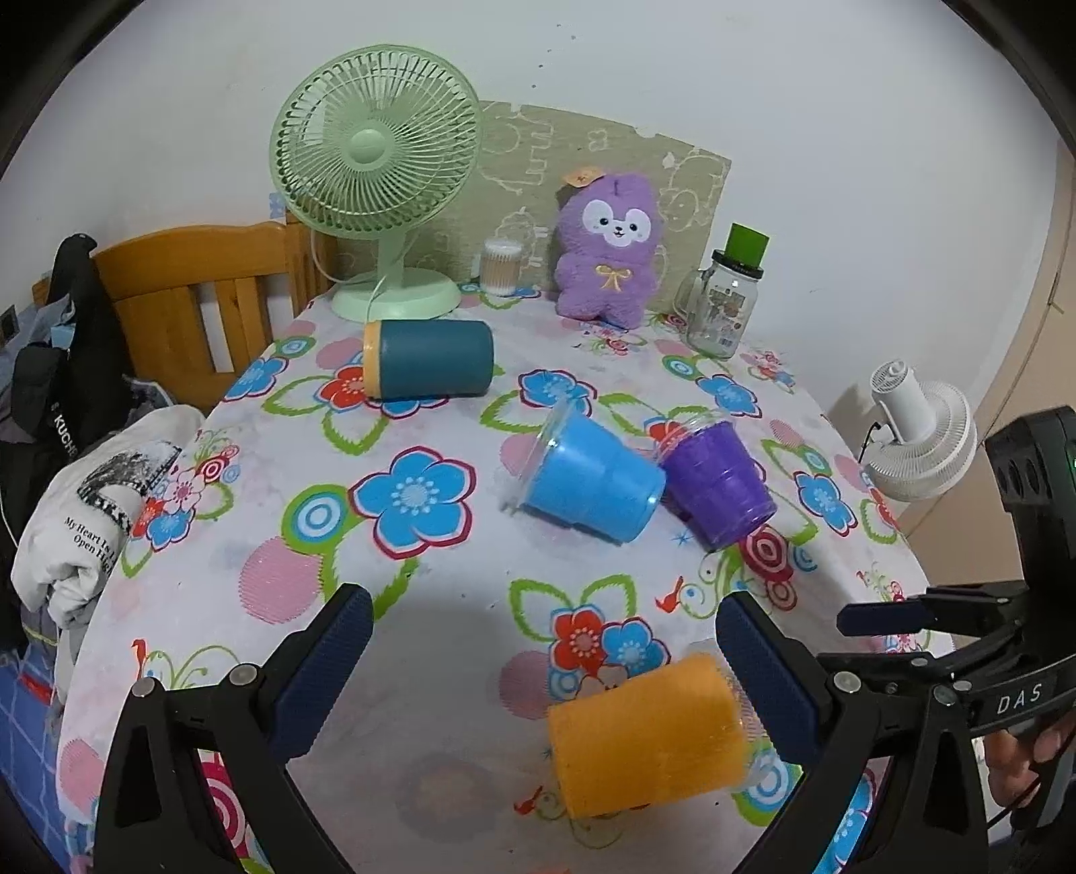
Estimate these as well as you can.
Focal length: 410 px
If x runs from the photo's left edge rightward, is the purple cup at pixel 720,484's x minus the green fan's x positive? yes
If the purple cup at pixel 720,484 is dragged toward the teal tumbler, which side of the purple cup at pixel 720,484 trails, left or right? right
Does the blue cup at pixel 585,481 fail to be nearer the camera than the cotton-swab jar? no
If the purple plush toy's image x-coordinate (increasing rightward) were mistakenly reported using the teal tumbler's, would the value be too small or too large? too small
From the camera's view, the space between the green fan and the orange cup at pixel 645,733 lies on which side of the green fan, left or right? right
